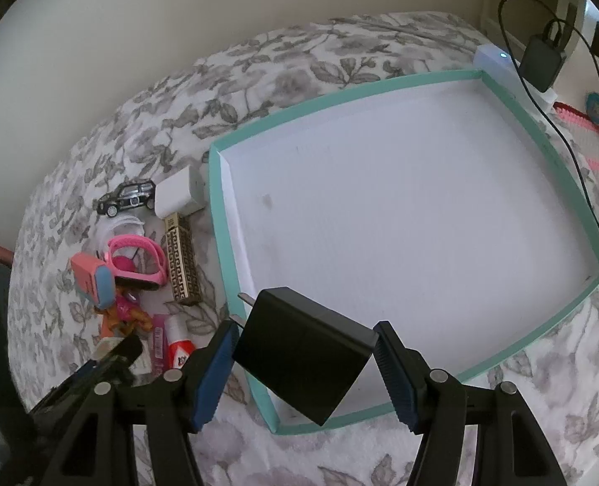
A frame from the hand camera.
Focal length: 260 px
- which is nearer, pixel (317, 367) or pixel (397, 241)
- Pixel (317, 367) is nearer.
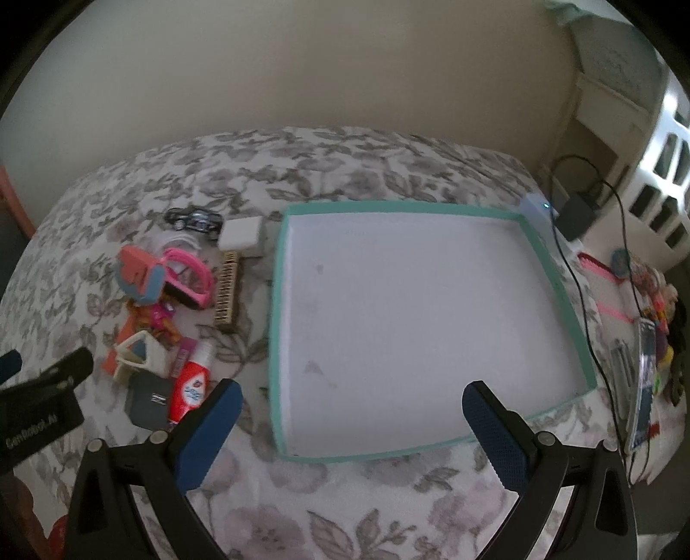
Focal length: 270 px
- which is nearer, pixel (322, 149) or pixel (344, 366)
- Pixel (344, 366) is nearer.
